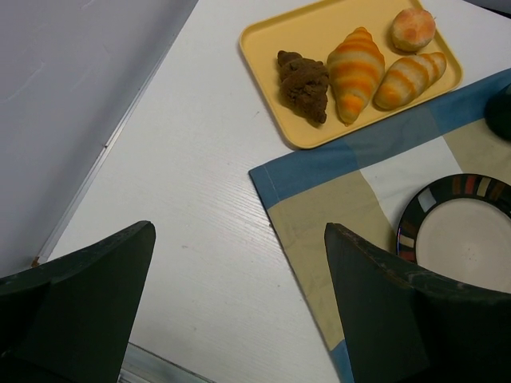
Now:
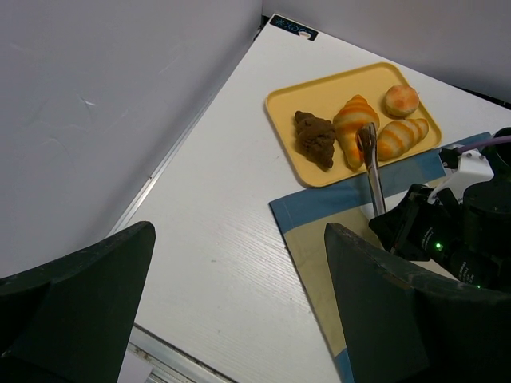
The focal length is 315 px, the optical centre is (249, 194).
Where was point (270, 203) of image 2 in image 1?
[250, 172]
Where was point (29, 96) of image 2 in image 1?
out of view
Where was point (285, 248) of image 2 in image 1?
[270, 226]
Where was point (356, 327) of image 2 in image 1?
on the gripper
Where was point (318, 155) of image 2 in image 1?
[308, 108]
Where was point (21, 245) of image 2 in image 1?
out of view
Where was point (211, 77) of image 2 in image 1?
[170, 12]
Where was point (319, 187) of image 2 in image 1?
[310, 149]
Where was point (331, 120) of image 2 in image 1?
[324, 60]
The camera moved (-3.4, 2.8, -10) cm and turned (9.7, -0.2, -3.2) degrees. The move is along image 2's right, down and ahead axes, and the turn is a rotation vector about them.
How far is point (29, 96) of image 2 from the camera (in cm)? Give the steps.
Same point in image 1: out of view, so can't triangulate
Depth ~ 30.0 cm
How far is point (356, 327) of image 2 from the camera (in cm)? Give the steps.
Same point in image 1: it moves with the camera, so can't triangulate
Depth ~ 10.7 cm
